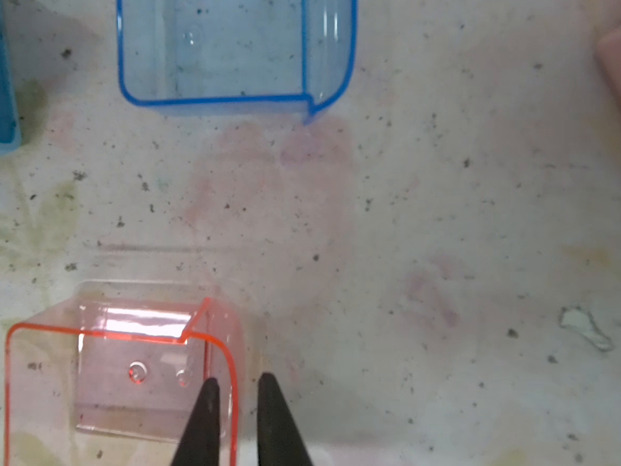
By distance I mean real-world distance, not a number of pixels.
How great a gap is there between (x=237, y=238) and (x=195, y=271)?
0.056ft

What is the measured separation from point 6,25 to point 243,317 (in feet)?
0.39

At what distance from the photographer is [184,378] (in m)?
0.12

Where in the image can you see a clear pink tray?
(116, 404)

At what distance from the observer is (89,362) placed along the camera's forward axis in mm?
112

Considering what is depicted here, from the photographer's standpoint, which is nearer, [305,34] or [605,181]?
[305,34]

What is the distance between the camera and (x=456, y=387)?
13.2 centimetres

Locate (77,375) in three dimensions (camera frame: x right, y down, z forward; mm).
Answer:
(-79, 46, 112)

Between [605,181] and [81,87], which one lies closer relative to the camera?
[81,87]

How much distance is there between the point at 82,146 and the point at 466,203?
0.12m

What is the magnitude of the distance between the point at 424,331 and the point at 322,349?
1.28 inches

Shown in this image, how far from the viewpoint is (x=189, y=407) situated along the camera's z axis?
11.9 cm

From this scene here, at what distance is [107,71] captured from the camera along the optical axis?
0.328ft

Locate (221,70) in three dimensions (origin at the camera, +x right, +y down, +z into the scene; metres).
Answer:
(-0.028, -0.048, 0.106)

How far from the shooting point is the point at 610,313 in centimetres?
13.5

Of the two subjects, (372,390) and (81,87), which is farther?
(372,390)

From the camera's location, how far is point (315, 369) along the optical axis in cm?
12.4

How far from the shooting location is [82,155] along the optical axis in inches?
4.03
